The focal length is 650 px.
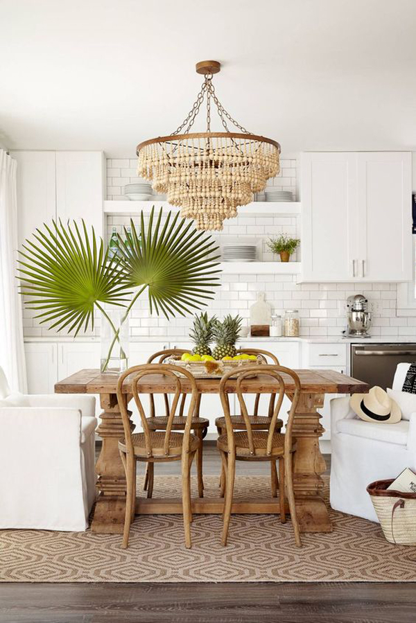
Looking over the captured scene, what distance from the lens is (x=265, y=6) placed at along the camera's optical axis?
11.5ft

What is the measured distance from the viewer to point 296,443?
3736 mm

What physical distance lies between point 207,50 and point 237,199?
1044 millimetres

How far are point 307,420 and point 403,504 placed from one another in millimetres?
687

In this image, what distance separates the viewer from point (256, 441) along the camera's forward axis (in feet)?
11.6

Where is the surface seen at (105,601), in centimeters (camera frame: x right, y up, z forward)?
(-43, -122, 274)

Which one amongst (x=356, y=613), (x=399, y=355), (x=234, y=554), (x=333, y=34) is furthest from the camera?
(x=399, y=355)

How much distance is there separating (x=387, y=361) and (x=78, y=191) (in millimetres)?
3382

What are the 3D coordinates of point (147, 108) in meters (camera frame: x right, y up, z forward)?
(-0.48, 1.62, 5.20)

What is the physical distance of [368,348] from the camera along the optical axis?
6.07m

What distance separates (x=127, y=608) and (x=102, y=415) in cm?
128

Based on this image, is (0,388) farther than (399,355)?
No

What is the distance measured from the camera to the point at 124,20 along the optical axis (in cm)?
365

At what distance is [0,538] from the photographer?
351 centimetres

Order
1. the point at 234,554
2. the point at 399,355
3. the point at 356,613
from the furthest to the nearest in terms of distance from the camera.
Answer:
the point at 399,355, the point at 234,554, the point at 356,613

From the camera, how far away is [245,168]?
11.9 feet

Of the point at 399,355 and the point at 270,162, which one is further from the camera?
the point at 399,355

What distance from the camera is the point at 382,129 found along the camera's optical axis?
5805 mm

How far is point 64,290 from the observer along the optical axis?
421 cm

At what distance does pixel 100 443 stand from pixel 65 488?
267 cm

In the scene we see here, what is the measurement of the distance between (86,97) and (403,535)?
146 inches

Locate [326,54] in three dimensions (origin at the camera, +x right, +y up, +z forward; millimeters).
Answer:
(751, 1634, 4152)
